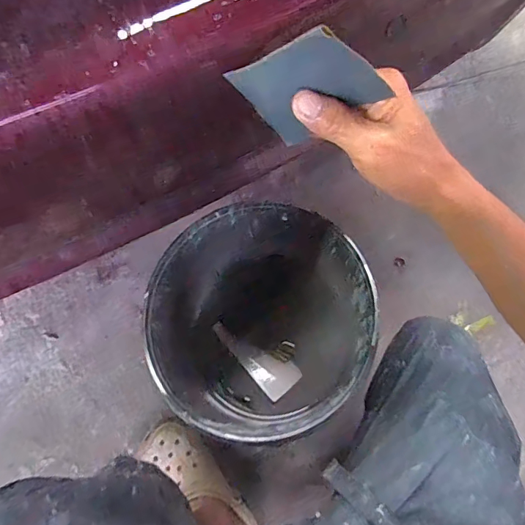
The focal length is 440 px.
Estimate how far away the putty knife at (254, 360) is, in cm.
73.4
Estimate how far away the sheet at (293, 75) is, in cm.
30.2
